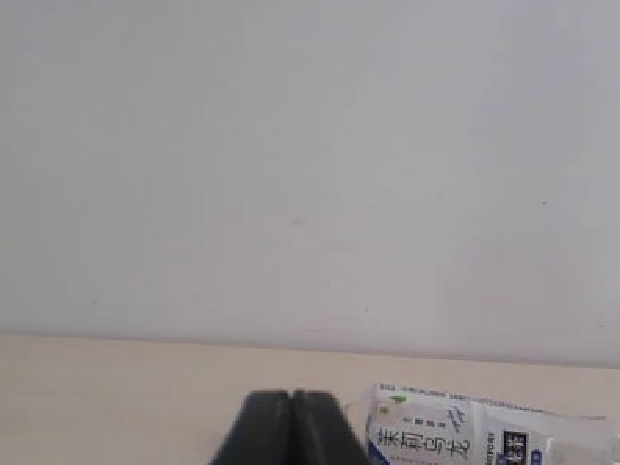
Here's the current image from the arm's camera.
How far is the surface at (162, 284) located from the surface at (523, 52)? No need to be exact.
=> ~38 centimeters
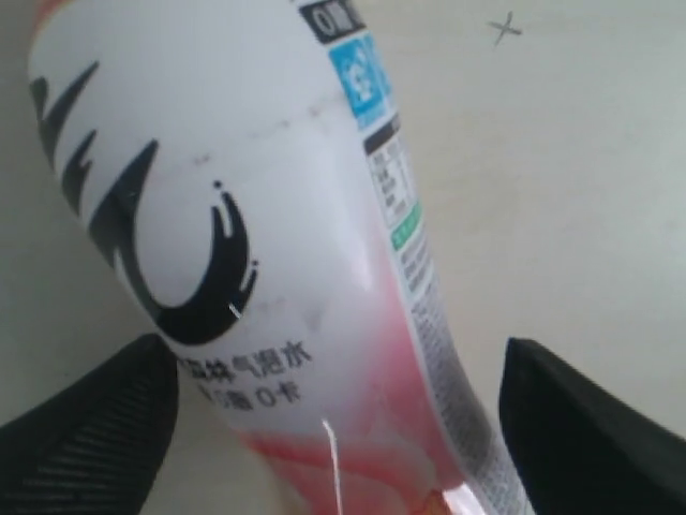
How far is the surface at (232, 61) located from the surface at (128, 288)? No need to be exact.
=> ~4 centimeters
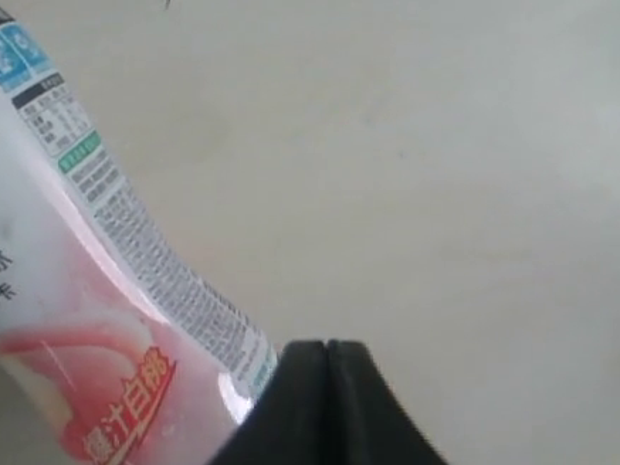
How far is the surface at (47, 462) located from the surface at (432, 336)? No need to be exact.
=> ~15 centimeters
